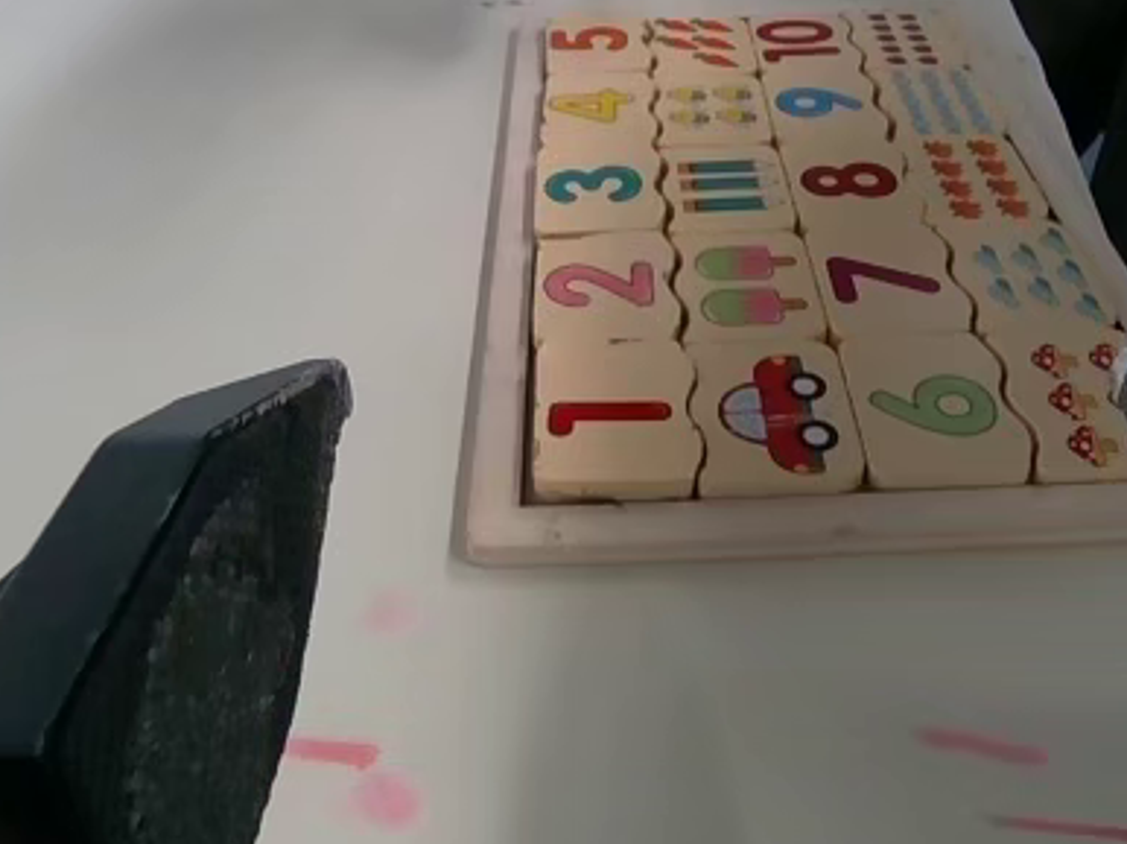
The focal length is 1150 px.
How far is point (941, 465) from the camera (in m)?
0.189
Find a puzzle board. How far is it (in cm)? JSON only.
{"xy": [813, 311], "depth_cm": 22.1}
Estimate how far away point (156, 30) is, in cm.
34.0
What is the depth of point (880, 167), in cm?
26.3
